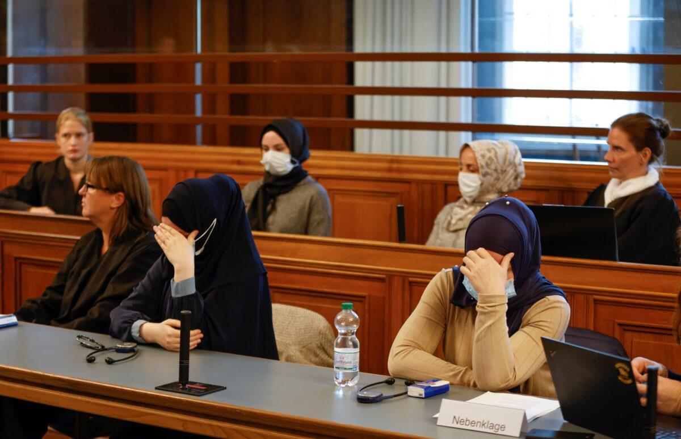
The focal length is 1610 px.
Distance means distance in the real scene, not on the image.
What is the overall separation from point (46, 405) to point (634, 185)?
3539 millimetres

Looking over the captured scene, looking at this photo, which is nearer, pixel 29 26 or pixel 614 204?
pixel 614 204

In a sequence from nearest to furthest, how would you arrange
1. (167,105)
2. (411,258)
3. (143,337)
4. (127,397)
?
(127,397) < (143,337) < (411,258) < (167,105)

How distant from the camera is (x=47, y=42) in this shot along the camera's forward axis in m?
13.9

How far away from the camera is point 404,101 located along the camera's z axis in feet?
41.7

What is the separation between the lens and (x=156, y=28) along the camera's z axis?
14.4m

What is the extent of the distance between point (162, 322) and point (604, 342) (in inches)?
59.3

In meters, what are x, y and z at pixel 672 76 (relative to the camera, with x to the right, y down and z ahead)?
(2.01, -0.87, 9.78)

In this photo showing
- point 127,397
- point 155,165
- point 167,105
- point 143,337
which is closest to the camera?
point 127,397

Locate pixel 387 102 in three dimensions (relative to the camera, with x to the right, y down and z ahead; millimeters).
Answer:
(370, -925, 12750)

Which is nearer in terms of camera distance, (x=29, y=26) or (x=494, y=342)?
(x=494, y=342)

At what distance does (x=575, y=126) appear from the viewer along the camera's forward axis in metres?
10.1

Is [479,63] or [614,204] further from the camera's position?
[479,63]

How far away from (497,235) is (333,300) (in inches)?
119

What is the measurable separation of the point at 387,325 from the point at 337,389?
9.24 feet

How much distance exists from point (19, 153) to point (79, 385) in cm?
865

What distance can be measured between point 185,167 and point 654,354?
6.00 m

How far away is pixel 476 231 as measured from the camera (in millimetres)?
4684

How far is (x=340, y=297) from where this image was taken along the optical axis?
752cm

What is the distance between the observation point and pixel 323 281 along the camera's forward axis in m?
7.57

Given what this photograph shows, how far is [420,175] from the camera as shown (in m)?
10.5

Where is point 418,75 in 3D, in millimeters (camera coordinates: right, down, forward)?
(603, -1110, 12461)

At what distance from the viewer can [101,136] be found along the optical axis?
1466 cm
